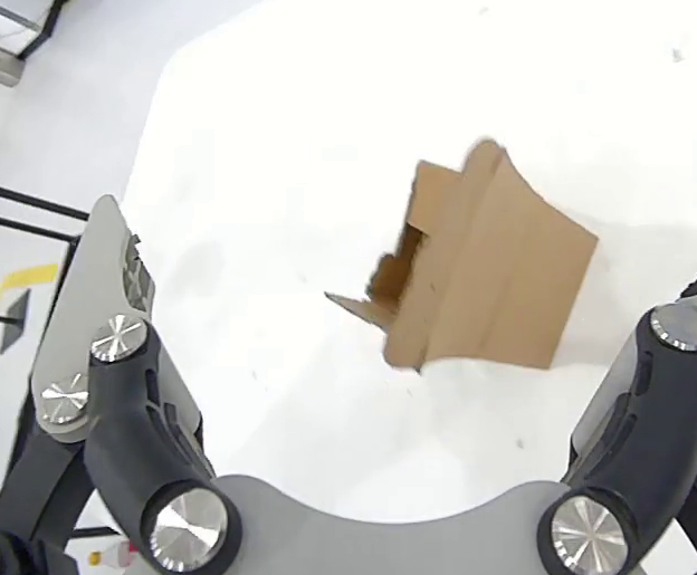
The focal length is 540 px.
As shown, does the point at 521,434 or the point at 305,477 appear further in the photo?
the point at 305,477

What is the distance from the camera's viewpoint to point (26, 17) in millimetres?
3679

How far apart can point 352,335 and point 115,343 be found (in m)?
0.346

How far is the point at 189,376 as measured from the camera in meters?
0.566

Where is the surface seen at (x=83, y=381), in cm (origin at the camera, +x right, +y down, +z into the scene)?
(-4.1, 1.4, 9.4)

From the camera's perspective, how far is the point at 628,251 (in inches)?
11.41

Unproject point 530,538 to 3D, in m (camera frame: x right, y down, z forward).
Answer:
(0.021, 0.029, 0.066)

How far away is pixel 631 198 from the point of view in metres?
0.291

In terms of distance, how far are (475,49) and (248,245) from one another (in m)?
0.290

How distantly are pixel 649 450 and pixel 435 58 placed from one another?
0.404 metres

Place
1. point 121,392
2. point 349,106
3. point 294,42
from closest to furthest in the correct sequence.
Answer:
point 121,392
point 349,106
point 294,42

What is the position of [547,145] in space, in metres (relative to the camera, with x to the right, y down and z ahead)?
(0.129, -0.090, 0.334)

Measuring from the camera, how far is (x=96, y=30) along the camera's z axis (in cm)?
328.7

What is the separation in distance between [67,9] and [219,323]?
4384 millimetres

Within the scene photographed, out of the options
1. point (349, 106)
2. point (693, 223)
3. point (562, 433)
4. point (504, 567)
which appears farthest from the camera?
point (349, 106)

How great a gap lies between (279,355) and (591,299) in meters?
0.272

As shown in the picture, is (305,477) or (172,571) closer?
(172,571)

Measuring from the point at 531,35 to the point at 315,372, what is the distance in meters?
0.308

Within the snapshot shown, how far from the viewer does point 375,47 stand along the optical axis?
0.471m

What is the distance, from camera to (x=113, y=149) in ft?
8.395

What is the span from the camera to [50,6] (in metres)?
3.752

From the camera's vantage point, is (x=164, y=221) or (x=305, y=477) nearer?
(x=305, y=477)

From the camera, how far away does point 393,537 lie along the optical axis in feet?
0.223
